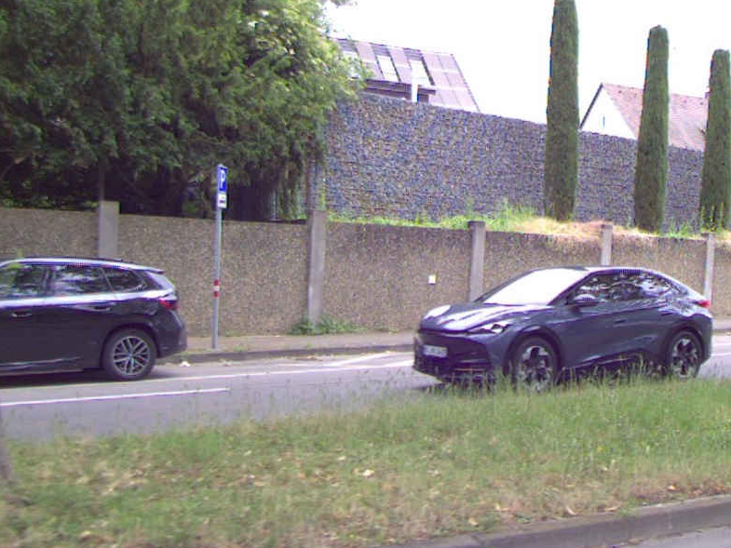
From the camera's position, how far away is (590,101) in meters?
61.5

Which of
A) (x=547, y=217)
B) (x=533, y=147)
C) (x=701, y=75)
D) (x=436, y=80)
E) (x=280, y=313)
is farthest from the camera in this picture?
(x=436, y=80)

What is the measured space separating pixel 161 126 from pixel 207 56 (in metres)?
1.47

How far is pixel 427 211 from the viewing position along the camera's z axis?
23.2m

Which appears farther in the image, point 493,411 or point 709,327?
point 709,327

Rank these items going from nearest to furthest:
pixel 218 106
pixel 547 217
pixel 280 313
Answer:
pixel 218 106 → pixel 280 313 → pixel 547 217

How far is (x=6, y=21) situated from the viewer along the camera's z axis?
14981 mm

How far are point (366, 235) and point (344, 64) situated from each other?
4.53 metres

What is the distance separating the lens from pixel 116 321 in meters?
12.6

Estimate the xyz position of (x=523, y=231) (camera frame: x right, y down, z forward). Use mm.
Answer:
(3700, -962, 20988)

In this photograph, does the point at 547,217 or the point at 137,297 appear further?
the point at 547,217

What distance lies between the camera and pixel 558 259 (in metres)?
21.7

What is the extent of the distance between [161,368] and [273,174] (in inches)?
228

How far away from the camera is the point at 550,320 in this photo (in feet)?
36.9

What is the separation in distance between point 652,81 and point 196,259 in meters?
14.9

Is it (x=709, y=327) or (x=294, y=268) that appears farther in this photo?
(x=294, y=268)

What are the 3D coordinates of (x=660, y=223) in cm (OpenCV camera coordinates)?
(941, -154, 2838)

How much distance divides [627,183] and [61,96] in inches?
689

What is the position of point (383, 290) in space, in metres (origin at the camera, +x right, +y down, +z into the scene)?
(0.40, 0.33, 19.19)

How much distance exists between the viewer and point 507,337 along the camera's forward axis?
1165cm

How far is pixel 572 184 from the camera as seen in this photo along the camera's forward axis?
26.1m

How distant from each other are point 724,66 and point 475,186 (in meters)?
9.94

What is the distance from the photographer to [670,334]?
12279 millimetres
